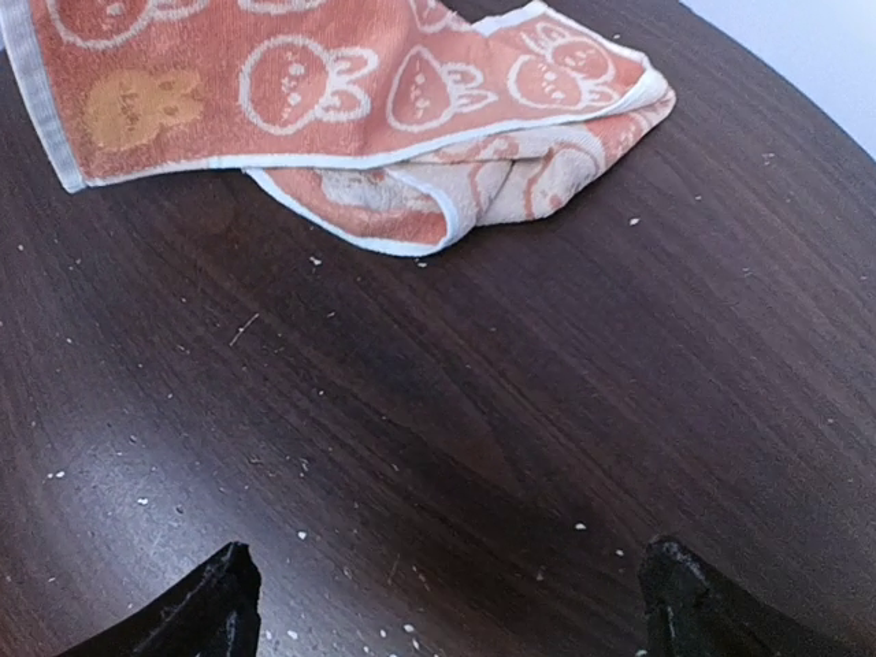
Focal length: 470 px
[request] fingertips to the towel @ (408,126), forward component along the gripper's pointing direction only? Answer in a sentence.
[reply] The remaining forward travel before the fingers are even with the towel @ (408,126) is 16.6 cm.
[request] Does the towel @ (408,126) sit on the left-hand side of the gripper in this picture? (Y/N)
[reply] Y
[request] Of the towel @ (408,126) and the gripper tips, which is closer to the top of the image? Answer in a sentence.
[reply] The towel @ (408,126) is nearer the top of the image than the gripper tips.
